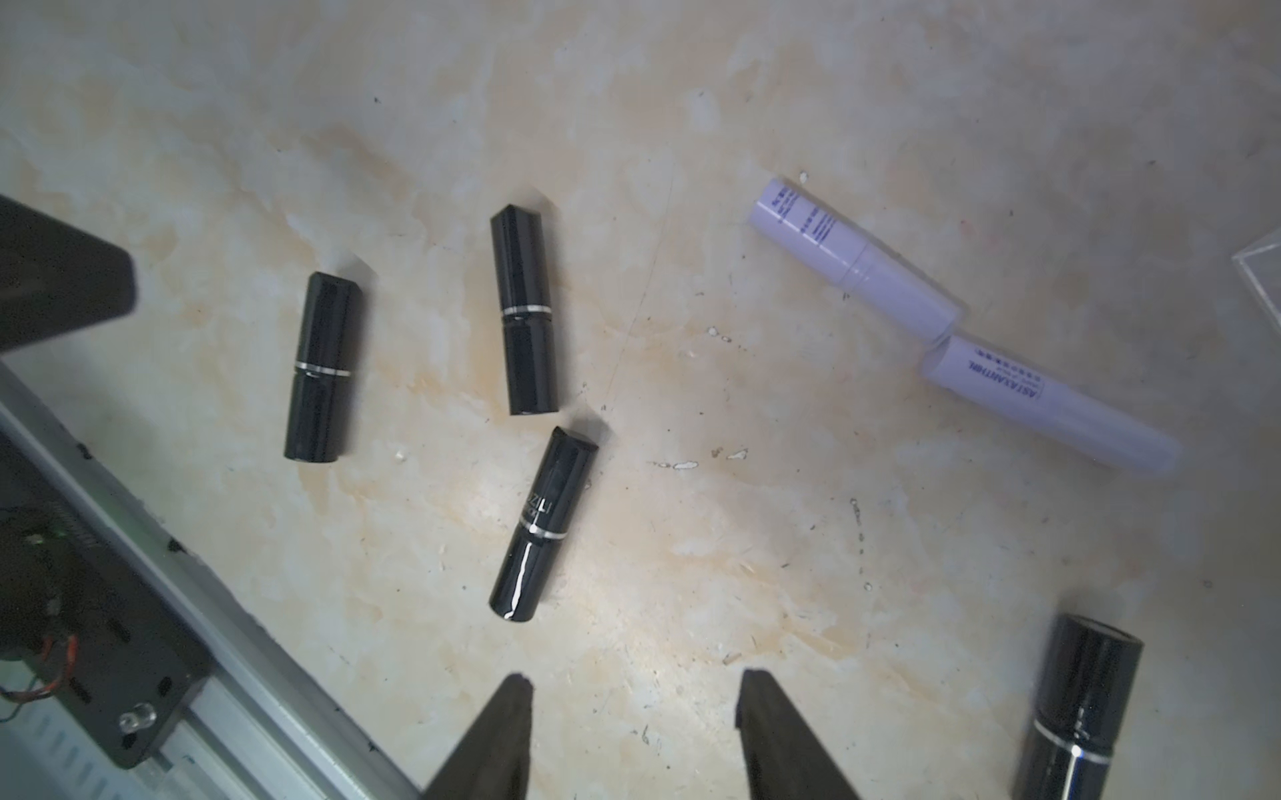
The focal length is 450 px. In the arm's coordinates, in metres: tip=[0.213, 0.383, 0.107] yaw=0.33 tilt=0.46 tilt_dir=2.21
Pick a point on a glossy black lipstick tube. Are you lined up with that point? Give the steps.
Glossy black lipstick tube: pixel (567, 457)
Where the gripper would land: (670, 550)
Error right in the picture ≈ -0.039 m
Error up in the picture ≈ 0.037 m
Picture right, in the arm's axes = (cos(yaw), sin(yaw)) = (cos(0.33), sin(0.33)) = (0.946, 0.324)
Picture up, in the arm's axes = (-sin(yaw), cos(yaw)) = (-0.324, 0.946)
Move = error right × picture right + error up × picture up = -0.039 × (0.946, 0.324) + 0.037 × (-0.324, 0.946) = (-0.049, 0.022) m
Goal = tip + move = (0.213, 0.383) + (-0.049, 0.022) = (0.164, 0.405) m
Distance to move = √((-0.049)² + 0.022²) = 0.054 m
Lined up (within 0.02 m)? 0.054 ≥ 0.02, so no
